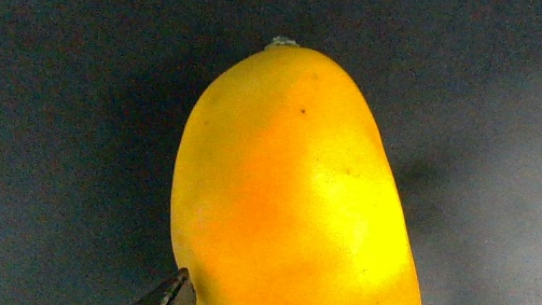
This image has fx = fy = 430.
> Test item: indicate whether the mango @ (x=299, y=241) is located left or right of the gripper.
Hmm, left.
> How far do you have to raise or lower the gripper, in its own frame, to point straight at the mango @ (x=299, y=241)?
0.5 in up in the tool frame.
